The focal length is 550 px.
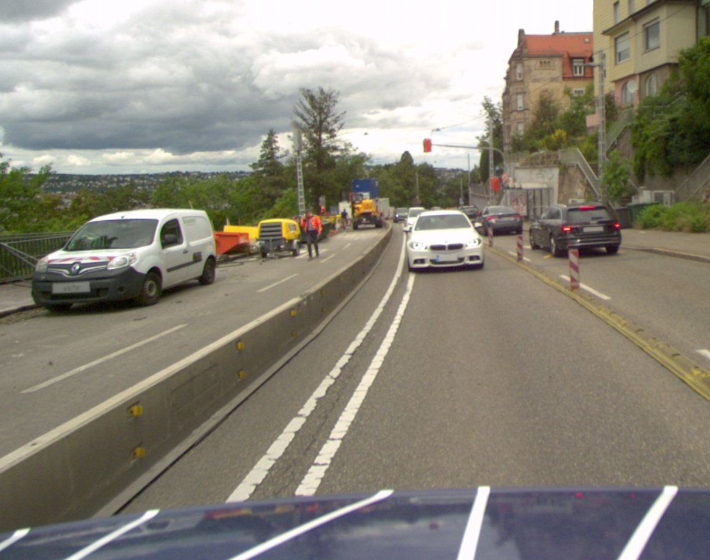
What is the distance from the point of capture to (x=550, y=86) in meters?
58.4

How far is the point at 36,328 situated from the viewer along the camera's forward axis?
1074 centimetres

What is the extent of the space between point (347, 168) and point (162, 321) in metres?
67.5

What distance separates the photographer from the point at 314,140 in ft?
223

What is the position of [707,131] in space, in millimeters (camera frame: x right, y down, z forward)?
(13558, -5613, 18460)

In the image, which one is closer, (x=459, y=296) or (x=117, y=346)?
(x=117, y=346)

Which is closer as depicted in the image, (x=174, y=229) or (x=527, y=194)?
(x=174, y=229)

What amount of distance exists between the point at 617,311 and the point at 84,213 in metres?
28.0

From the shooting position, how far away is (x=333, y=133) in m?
70.6

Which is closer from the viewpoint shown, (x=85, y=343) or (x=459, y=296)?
(x=85, y=343)

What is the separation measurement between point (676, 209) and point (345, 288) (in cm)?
1500

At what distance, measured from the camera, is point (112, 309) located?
39.8ft

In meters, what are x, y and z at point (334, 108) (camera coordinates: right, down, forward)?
(-2.08, -20.98, 68.34)

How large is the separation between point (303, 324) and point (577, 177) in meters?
27.8

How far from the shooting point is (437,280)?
41.5 feet

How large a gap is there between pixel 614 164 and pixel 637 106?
951 cm

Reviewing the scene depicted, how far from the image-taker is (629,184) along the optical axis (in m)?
23.8

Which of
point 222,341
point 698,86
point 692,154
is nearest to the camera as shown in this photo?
point 222,341

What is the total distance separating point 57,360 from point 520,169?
127 feet

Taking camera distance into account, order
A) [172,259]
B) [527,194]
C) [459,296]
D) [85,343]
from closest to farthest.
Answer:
[85,343]
[459,296]
[172,259]
[527,194]

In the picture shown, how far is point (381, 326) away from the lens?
8.22m

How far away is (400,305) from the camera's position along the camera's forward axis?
31.6ft

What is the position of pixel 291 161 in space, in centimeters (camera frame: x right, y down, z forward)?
(-754, -1545, 7445)
